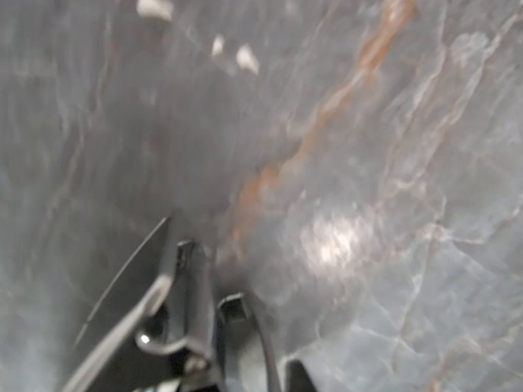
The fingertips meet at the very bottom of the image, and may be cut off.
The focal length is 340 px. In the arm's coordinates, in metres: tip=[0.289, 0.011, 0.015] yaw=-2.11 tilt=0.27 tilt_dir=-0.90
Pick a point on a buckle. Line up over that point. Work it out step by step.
Buckle: at (197, 323)
Spot straight below the gripper: (255, 375)
Error right in the image ~ -0.015 m
Error up in the image ~ 0.025 m
Image right, in the arm's axes = (cos(yaw), sin(yaw)) = (cos(-2.11), sin(-2.11)) = (-0.513, -0.858)
Image up, in the arm's axes = (-sin(yaw), cos(yaw)) = (0.858, -0.513)
Move = error right * image right + error up * image up = -0.015 * (-0.513, -0.858) + 0.025 * (0.858, -0.513) = (0.029, 0.000) m
New position = tip + move = (0.289, 0.011) + (0.029, 0.000) = (0.318, 0.011) m
Length of the move = sqrt(0.029**2 + 0.000**2) = 0.029 m
Already lined up (within 0.02 m)? 0.029 >= 0.02, so no
